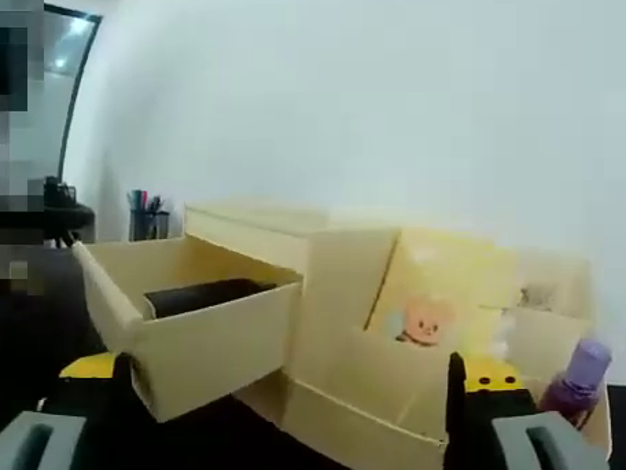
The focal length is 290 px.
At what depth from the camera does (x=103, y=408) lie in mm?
55

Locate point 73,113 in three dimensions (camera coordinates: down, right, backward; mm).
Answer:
(-896, -1775, -1462)

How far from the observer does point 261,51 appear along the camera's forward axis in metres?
0.448

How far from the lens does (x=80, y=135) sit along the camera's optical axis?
122.9 centimetres

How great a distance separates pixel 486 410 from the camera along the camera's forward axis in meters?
0.065

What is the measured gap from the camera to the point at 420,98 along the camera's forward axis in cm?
31.1

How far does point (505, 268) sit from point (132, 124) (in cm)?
99.4

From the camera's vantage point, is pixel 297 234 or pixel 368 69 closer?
pixel 297 234

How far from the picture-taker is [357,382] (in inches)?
8.09

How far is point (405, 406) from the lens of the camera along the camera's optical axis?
183 mm

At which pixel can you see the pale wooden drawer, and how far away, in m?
[195,320], 0.100 m

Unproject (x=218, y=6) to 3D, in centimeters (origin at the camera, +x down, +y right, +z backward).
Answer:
(-56.6, -22.3, -52.3)

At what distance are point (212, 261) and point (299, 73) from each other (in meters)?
0.331

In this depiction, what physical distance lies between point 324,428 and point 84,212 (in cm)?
126.6

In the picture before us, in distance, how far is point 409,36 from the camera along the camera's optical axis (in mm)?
307

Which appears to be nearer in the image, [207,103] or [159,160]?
[207,103]

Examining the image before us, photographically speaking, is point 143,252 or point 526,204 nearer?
point 143,252

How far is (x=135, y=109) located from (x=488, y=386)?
1031mm
